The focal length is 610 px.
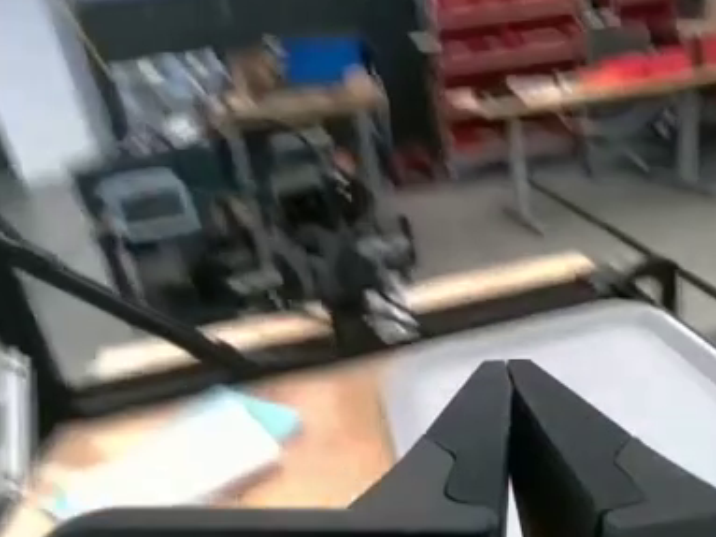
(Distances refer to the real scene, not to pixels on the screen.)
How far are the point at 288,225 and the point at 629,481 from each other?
53.2 centimetres

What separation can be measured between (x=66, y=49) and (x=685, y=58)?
357.7cm

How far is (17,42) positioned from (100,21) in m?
0.714

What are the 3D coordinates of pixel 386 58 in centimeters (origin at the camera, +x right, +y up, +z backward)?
(18.0, 127.8, -375.4)

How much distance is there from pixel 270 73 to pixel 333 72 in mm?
326

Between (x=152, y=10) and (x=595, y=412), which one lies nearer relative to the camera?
(x=595, y=412)

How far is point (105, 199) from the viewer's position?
2.408 m

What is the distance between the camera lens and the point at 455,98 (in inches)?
137.93

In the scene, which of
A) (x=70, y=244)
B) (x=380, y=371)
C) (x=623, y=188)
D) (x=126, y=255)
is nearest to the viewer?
(x=380, y=371)

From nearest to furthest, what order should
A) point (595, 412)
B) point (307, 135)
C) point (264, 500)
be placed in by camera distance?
point (595, 412) < point (264, 500) < point (307, 135)

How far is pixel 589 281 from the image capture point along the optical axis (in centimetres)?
78.1

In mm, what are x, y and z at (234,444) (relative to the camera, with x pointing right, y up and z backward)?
(-117, -170, -603)

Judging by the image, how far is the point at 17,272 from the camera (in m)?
0.684

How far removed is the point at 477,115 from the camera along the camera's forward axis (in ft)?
10.647

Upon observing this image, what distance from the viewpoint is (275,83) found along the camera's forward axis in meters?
3.046

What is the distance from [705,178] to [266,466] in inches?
149.14

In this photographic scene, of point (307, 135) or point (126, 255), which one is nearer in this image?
point (307, 135)

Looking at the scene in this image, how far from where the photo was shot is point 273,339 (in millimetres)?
802

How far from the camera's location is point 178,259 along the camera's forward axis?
256.3 centimetres

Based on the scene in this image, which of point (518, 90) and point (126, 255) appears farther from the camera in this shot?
point (518, 90)

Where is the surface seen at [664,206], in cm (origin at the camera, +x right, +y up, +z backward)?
(175.3, 35.6, -329.0)

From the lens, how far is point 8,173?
162.36 inches

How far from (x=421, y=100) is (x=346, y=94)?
1148 millimetres
